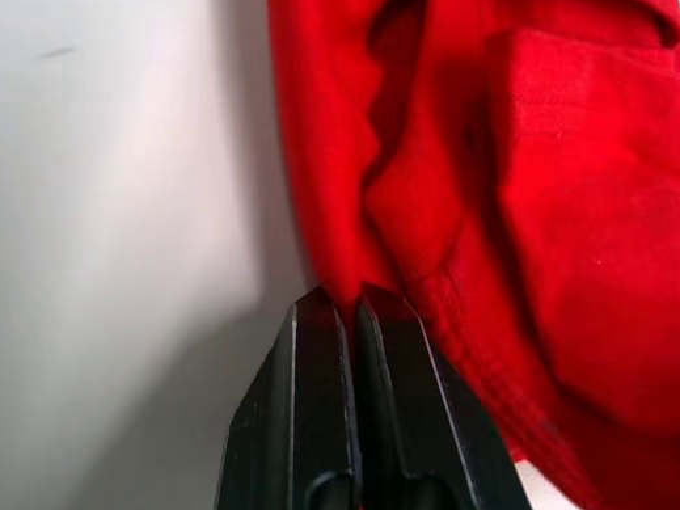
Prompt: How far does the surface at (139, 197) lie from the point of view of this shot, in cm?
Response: 8.7 cm.

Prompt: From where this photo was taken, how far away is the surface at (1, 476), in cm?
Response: 7.3 cm.

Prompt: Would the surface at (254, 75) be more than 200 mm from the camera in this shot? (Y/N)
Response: N.

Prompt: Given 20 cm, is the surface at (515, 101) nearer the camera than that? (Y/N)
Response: Y.

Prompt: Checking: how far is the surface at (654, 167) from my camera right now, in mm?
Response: 124 mm.

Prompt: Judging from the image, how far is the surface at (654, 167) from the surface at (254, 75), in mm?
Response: 95 mm.

